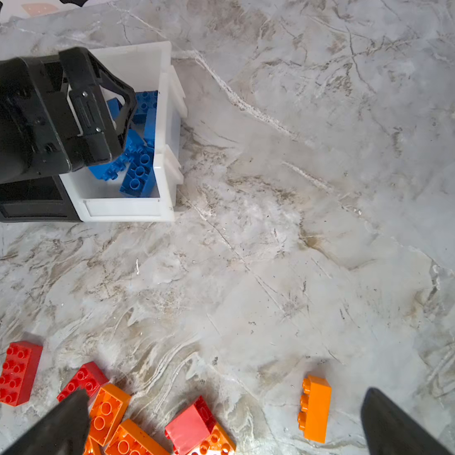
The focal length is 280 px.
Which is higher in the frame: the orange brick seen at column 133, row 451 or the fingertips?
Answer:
the fingertips
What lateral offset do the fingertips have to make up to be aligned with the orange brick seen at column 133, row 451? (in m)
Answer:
0.096 to the left
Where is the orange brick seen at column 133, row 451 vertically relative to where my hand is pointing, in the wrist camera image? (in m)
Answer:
0.230 down
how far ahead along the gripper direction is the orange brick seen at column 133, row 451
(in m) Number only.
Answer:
0.113
